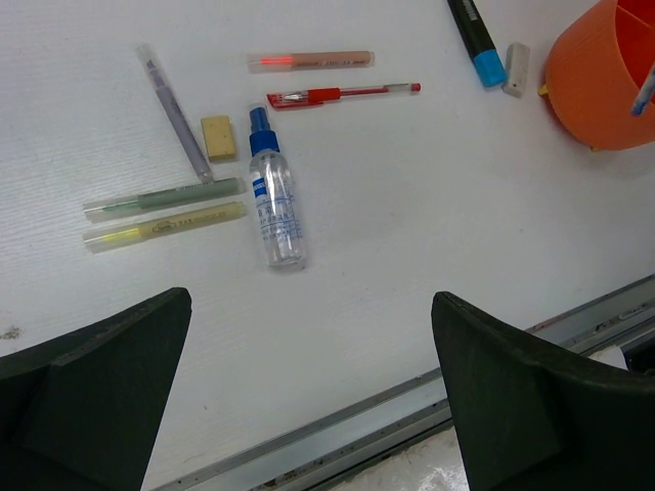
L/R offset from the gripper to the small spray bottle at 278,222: Left 2.9 cm.
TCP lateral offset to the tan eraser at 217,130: Left 8.0 cm.
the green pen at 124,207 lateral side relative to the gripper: Left.
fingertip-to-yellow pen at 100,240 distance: 21.2 cm.
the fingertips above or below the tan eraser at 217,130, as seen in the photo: Below.
